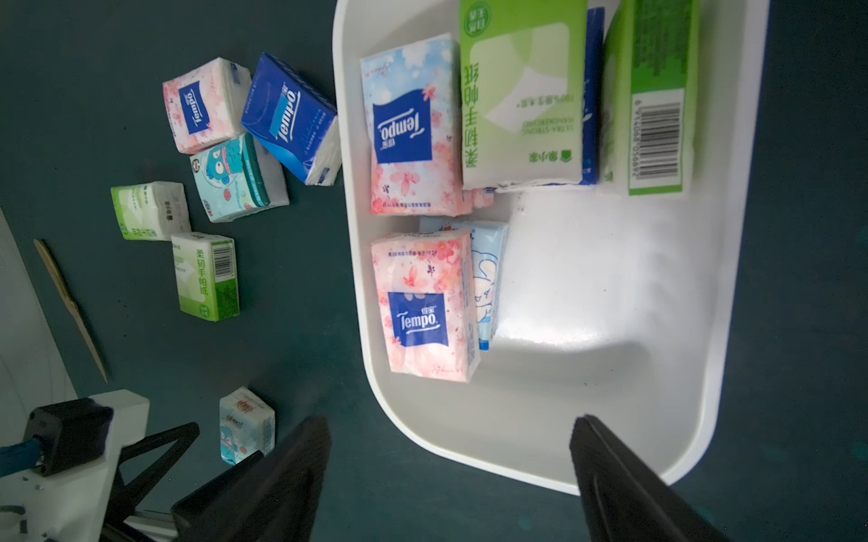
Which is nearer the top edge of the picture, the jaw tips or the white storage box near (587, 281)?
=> the white storage box near (587, 281)
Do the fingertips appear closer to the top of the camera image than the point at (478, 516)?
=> yes
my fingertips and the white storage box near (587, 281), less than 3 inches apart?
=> no
